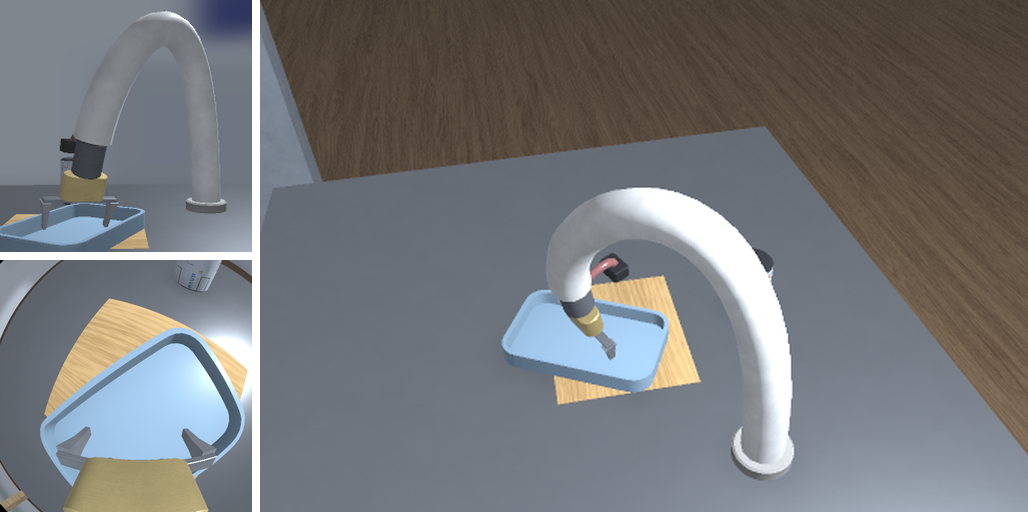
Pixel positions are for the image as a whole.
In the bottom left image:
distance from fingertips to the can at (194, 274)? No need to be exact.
10 inches away.
